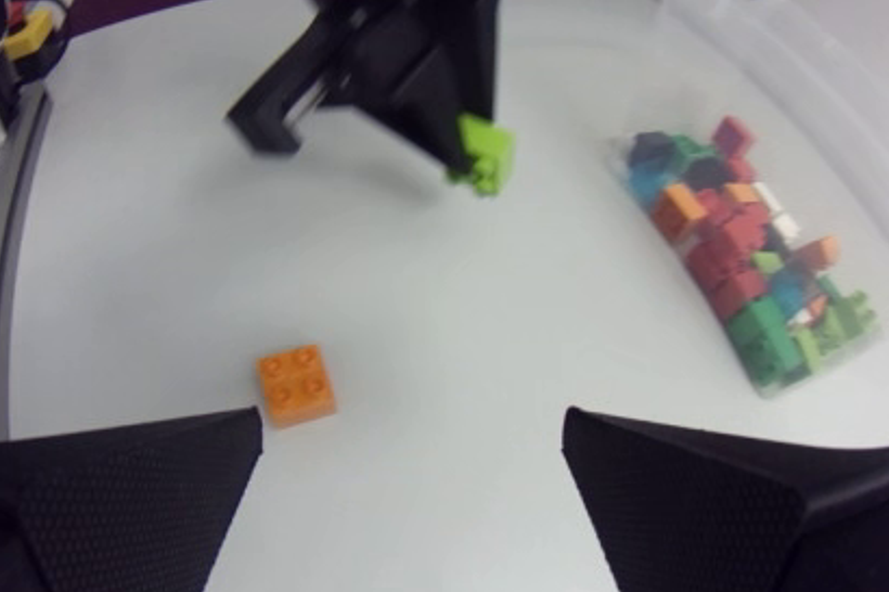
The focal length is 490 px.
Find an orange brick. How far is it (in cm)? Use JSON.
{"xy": [298, 384], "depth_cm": 22.6}
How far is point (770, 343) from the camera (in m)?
0.255
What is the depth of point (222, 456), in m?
0.084
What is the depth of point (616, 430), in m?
0.081
